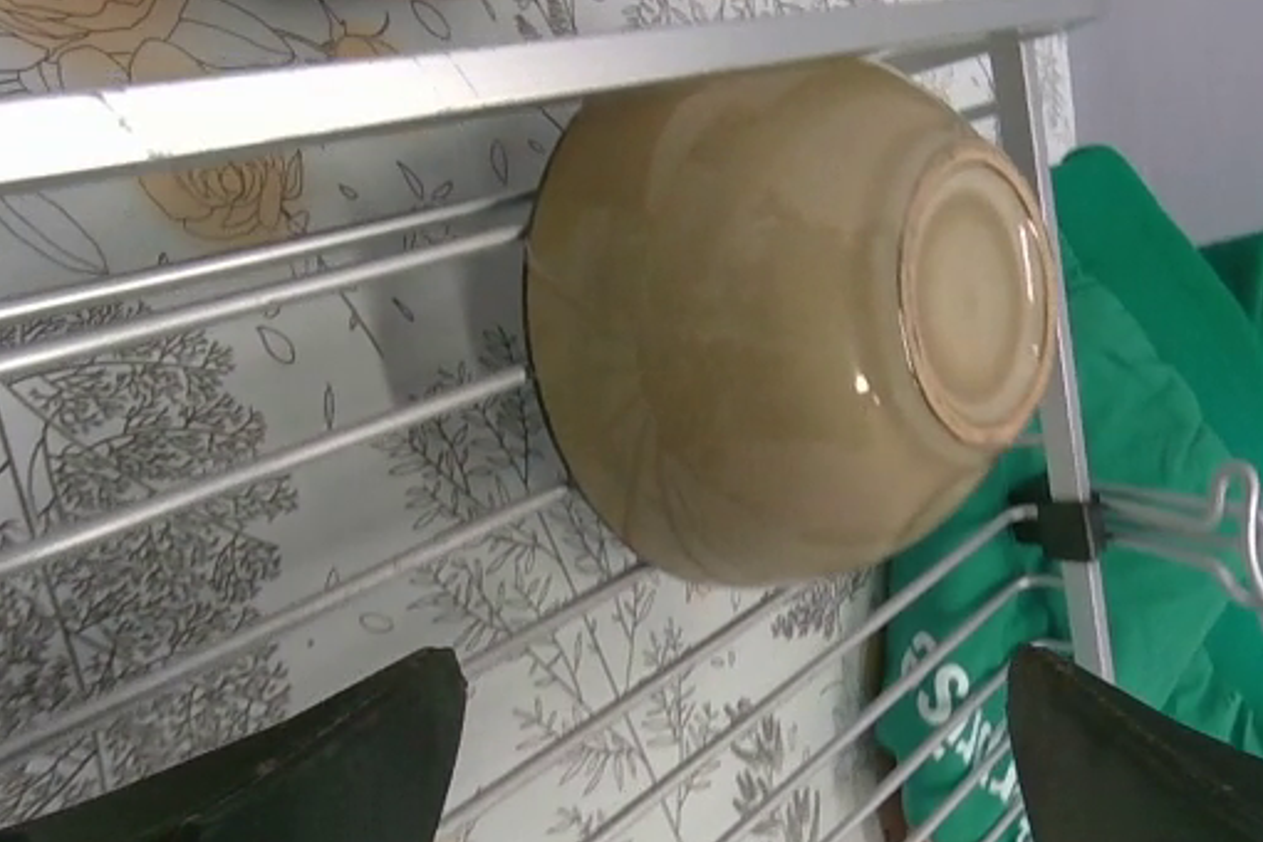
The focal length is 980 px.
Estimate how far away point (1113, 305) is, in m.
0.323
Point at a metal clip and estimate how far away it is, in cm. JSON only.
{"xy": [1187, 533], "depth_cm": 26.5}
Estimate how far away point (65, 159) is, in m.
0.083
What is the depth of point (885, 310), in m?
0.155
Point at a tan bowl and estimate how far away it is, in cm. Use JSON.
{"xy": [778, 310], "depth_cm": 15.3}
